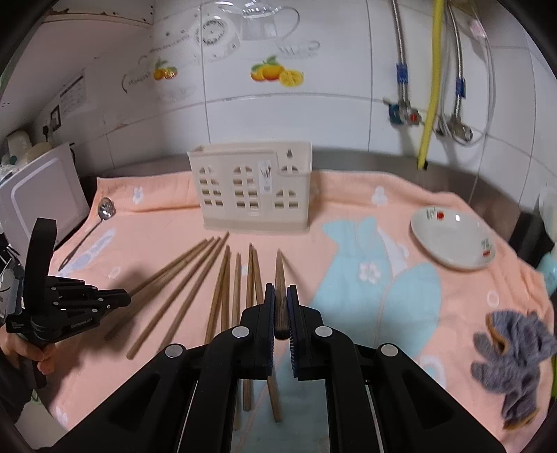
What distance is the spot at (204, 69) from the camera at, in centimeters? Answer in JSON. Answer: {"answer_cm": 31.6}
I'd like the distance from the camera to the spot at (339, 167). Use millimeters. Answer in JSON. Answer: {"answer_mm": 390}
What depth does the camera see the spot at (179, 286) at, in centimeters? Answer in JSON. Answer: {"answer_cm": 26.3}
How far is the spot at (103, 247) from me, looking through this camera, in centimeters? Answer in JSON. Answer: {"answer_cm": 34.5}
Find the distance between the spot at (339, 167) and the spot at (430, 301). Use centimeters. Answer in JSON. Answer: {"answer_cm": 28.9}
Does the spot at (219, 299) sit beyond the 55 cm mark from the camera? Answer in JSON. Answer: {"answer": false}
